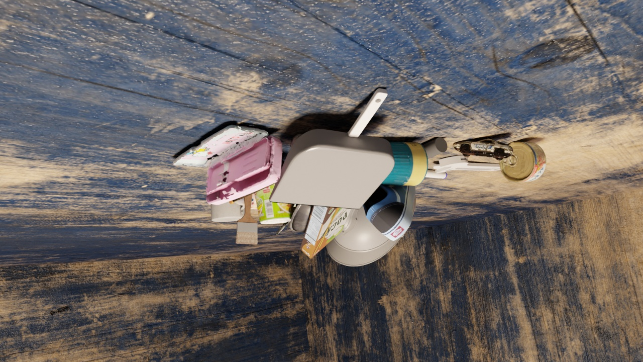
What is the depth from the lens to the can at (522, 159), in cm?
97.4
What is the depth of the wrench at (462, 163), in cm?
112.6
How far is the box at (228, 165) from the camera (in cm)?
73.1
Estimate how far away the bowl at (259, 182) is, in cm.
83.5
